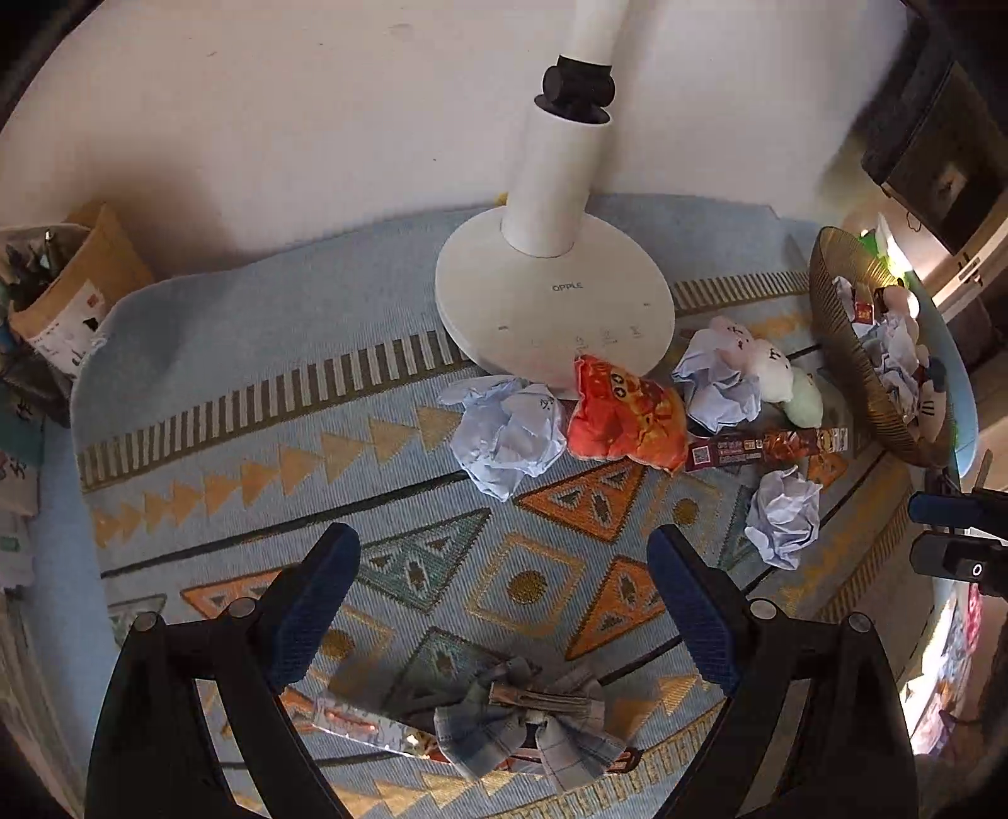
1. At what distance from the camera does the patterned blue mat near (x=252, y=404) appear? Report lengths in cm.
Roughly 19.0 centimetres
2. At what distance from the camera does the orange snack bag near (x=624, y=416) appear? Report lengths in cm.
Roughly 17.5 centimetres
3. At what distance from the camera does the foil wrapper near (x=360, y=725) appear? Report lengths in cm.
Roughly 12.3 centimetres
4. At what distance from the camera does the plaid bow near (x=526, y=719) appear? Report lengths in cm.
Roughly 13.5 centimetres
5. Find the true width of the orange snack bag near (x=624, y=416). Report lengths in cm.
Roughly 4.2 centimetres
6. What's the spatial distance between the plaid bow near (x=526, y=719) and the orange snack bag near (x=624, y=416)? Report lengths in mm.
Roughly 148 millimetres
